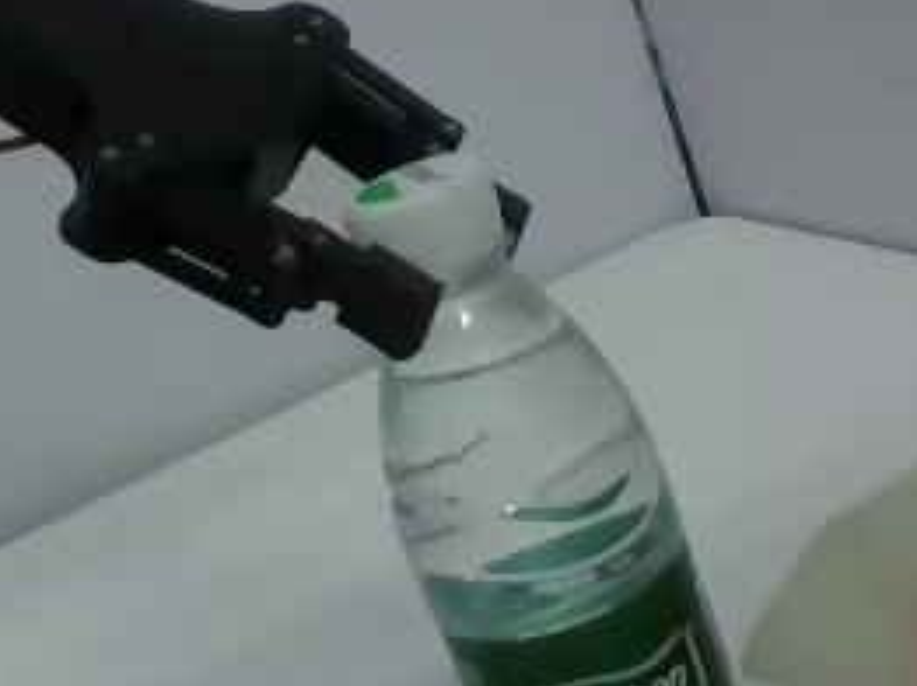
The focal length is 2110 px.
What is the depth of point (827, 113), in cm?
85.2
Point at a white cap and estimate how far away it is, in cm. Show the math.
Position in the image: (435, 211)
Endpoints: (378, 246), (493, 195)
Apparent size = √((493 - 378)² + (246 - 195)²) = 126 px
True size ≈ 2.6 cm
Depth = focal length × true size / apparent size = 2110 × 2.6 / 126 = 43.5 cm
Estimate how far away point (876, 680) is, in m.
0.485
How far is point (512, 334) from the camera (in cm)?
44.9
